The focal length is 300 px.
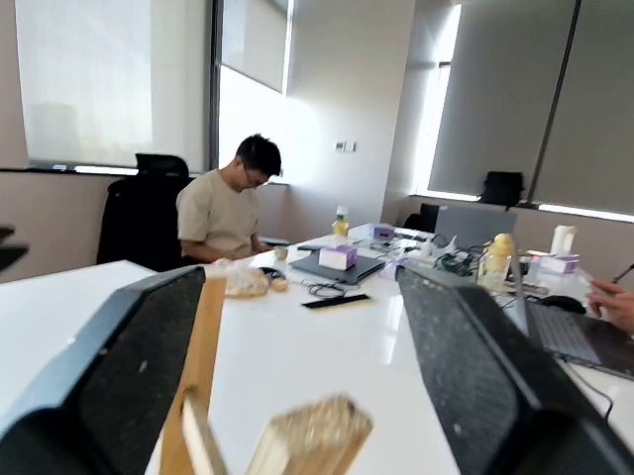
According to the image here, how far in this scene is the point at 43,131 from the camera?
1266mm

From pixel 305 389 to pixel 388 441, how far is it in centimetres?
13.0

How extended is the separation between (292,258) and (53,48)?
4.433 feet

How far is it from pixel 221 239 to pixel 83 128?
845 millimetres

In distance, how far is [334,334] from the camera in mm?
603

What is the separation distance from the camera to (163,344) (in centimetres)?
7.8

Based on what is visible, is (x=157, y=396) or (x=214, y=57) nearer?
(x=157, y=396)

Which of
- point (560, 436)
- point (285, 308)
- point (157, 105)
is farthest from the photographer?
point (157, 105)

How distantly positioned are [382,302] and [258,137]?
2.688ft

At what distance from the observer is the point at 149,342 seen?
0.072 metres

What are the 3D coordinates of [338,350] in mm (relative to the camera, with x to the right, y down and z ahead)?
(54, 176, 553)

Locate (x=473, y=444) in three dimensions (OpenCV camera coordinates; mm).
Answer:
(35, 40, 64)

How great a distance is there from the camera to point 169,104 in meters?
1.733

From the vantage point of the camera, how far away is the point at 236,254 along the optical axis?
1.356m

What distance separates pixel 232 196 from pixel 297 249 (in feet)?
1.303

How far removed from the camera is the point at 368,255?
1.181 meters

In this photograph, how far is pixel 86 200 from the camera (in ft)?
4.386

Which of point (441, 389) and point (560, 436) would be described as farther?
point (441, 389)

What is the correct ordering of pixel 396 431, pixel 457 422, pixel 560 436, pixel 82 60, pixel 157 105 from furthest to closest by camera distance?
1. pixel 157 105
2. pixel 82 60
3. pixel 396 431
4. pixel 457 422
5. pixel 560 436

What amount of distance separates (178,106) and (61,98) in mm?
600

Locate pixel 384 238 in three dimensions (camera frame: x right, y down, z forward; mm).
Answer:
(382, -83, 1510)

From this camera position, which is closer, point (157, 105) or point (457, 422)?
point (457, 422)

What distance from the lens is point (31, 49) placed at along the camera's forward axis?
116.8cm
